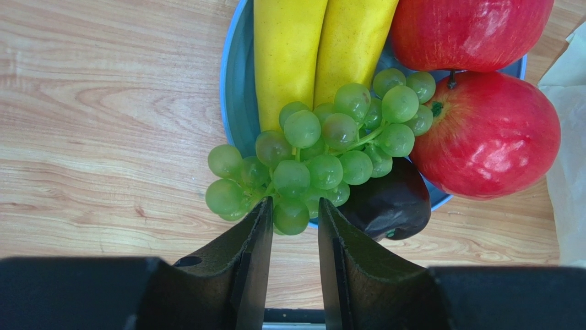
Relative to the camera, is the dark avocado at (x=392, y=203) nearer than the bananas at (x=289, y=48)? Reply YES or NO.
NO.
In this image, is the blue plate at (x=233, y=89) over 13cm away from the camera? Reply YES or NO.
YES.
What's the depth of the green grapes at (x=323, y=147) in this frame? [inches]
6.0
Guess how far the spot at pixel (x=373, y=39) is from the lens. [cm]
15.1
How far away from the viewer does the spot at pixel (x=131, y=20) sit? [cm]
16.9
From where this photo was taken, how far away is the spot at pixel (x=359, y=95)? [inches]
5.8
